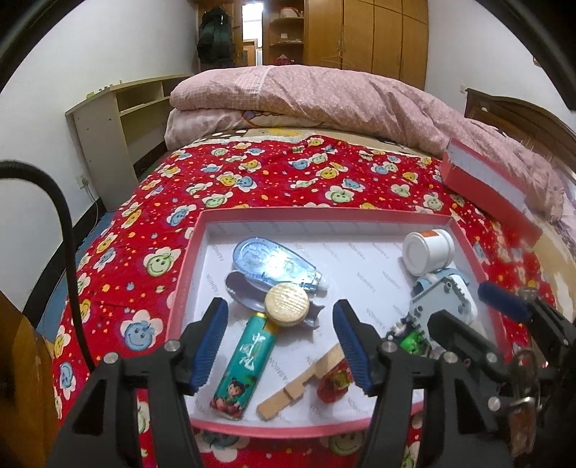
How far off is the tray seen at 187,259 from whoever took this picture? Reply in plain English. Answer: About 0.162 metres.
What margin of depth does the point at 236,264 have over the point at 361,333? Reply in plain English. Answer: It's 0.096 metres deeper.
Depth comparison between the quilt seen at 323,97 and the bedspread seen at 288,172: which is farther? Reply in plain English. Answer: It would be the quilt.
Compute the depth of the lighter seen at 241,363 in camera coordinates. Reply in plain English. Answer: About 0.131 metres.
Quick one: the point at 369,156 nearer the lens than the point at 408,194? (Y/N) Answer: N
